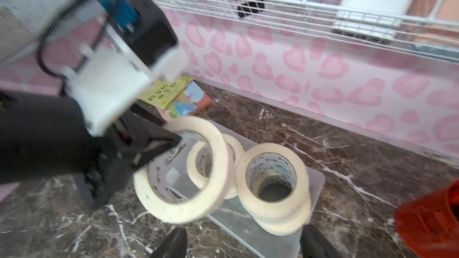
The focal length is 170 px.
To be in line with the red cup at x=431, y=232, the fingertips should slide 0.278 meters right.
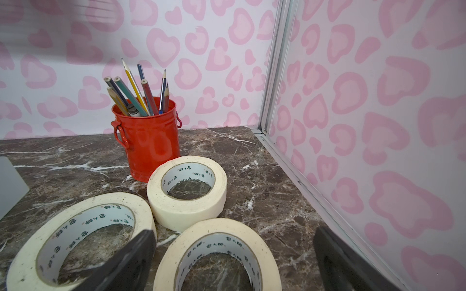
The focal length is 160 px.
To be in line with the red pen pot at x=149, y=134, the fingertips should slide 0.123 meters left.
